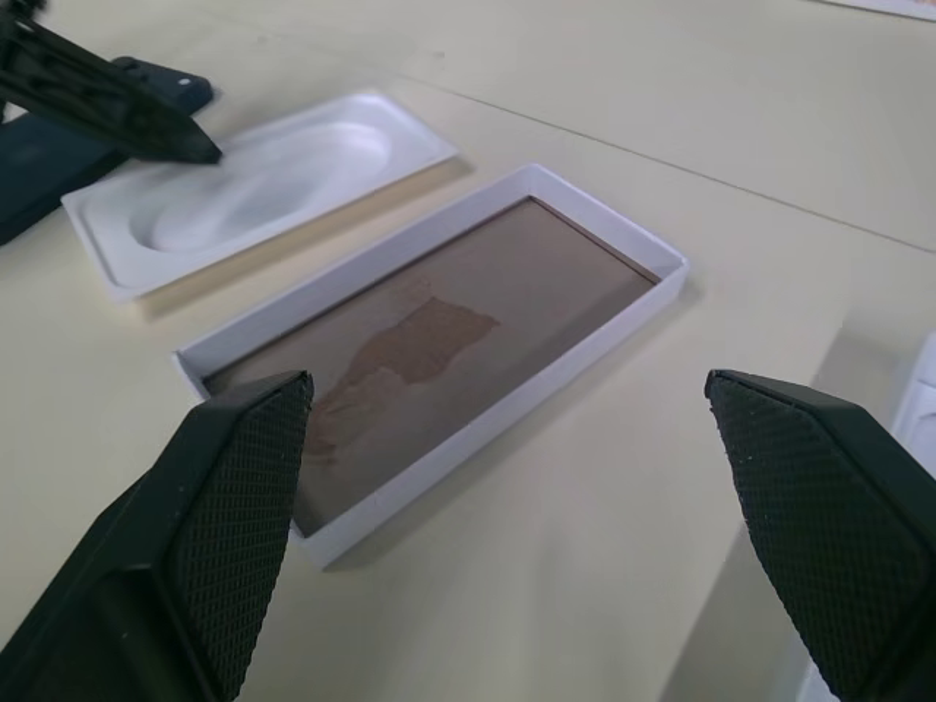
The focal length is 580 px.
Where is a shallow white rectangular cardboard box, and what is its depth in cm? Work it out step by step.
Pixel: (154, 223)
Opposite edges: (88, 251), (411, 115)
Size in pixels = √((411 − 88)² + (251 − 115)²) = 350 px
Real size ≈ 17.3 cm
Distance from the camera = focal length × real size ÷ size in pixels = 580 × 17.3 ÷ 350 = 28.7 cm
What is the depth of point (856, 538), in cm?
6.5
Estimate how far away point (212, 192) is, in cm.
28.4
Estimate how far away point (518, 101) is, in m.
0.329
